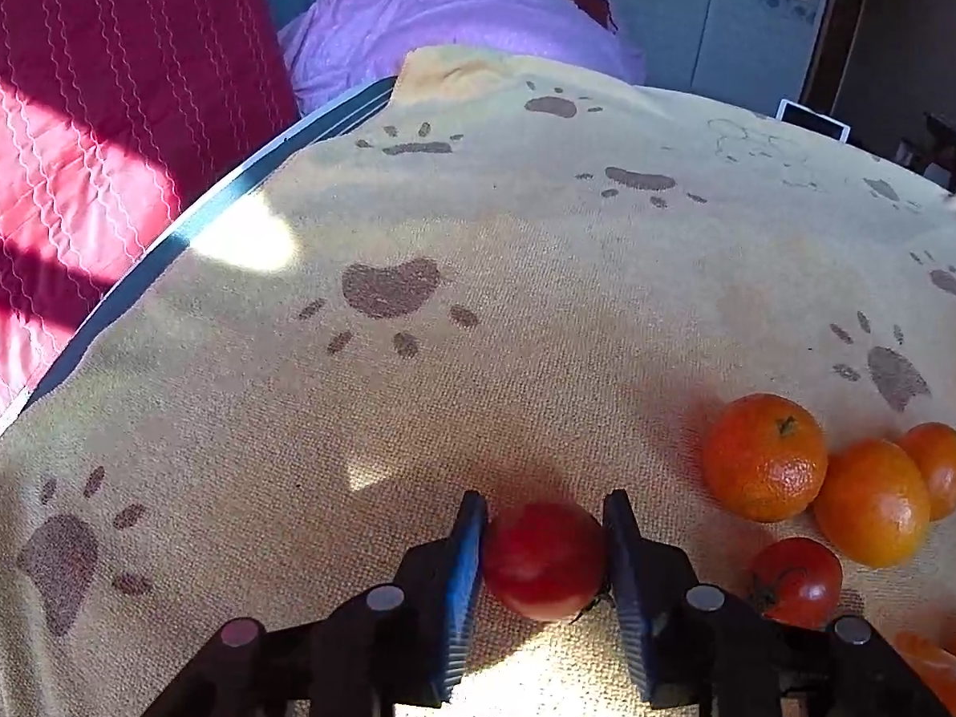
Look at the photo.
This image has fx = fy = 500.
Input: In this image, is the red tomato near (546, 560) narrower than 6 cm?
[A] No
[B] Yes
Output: B
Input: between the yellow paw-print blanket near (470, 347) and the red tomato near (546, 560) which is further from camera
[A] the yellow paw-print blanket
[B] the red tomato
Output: A
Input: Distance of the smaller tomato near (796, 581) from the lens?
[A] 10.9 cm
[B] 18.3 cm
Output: A
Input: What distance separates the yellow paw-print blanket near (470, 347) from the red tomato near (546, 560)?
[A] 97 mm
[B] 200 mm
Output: A
